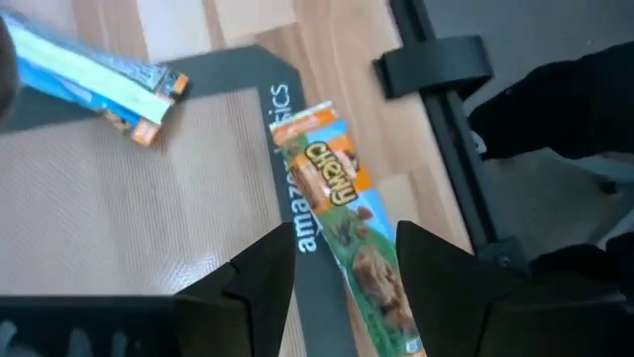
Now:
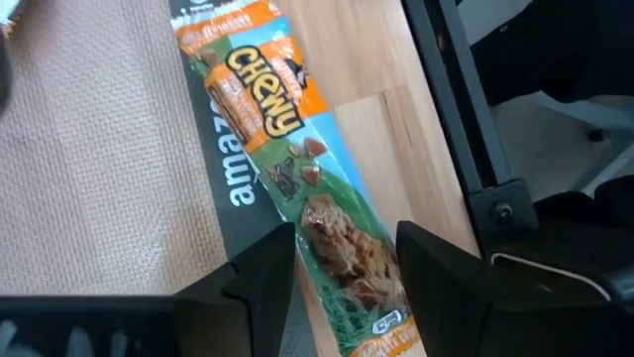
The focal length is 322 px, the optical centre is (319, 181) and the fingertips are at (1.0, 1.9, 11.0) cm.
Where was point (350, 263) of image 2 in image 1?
[389, 296]
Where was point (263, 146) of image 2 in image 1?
[328, 210]
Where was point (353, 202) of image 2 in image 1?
[391, 252]
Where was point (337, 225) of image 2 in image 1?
[380, 268]
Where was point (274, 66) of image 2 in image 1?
[337, 156]
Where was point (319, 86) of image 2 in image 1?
[364, 165]
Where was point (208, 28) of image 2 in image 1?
[290, 128]
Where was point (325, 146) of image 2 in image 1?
[372, 212]
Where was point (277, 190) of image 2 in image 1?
[336, 242]
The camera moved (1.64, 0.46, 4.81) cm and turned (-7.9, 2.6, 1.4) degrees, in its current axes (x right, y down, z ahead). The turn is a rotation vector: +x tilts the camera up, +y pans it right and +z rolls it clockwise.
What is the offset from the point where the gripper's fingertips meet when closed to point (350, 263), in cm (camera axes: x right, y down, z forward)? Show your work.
Match in image 1: (389, 296)
Lens distortion: small
With the camera's turn undone = (389, 296) rotated by (7.9, -2.6, -1.4) degrees = (374, 246)
Parallax in x = 374 - 350 = 24 px
Pixels from centre = 374 - 319 = 55 px
Depth = (focal length * move right - pixels from centre * move ahead) / parallax = (322 * 1.64 - 55 * 4.81) / 24 = (528.08 - 264.55) / 24 = 263.53 / 24 = 11.0 cm
Right of the camera = (x - centre x) * depth / focal length = (350 - 319) * 11.0 / 322 = 1.1 cm
Down from the camera = (y - centre y) * depth / focal length = (263 - 181) * 11.0 / 322 = 2.8 cm
From the fingertips = (right, down, depth) - fingertips = (1.1, 2.8, 11.0) - (1.0, 1.9, 11.0) = (0.1, 0.9, 0.0) cm
Between the fingers? yes
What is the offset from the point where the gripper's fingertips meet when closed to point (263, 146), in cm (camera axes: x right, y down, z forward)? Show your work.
Match in image 1: (328, 210)
Lens distortion: small
With the camera's turn undone = (328, 210) rotated by (7.9, -2.6, -1.4) degrees = (314, 165)
Parallax in x = 314 - 263 = 51 px
Pixels from centre = 314 - 319 = -5 px
Depth = (focal length * move right - pixels from centre * move ahead) / parallax = (322 * 1.64 - (-5) * 4.81) / 51 = (528.08 - (-24.05)) / 51 = 552.13 / 51 = 10.8 cm
Right of the camera = (x - centre x) * depth / focal length = (263 - 319) * 10.8 / 322 = -1.9 cm
Down from the camera = (y - centre y) * depth / focal length = (146 - 181) * 10.8 / 322 = -1.2 cm
From the fingertips = (right, down, depth) - fingertips = (-1.9, -1.2, 10.8) - (1.0, 1.9, 11.0) = (-2.9, -3.1, -0.2) cm
Between the fingers? no
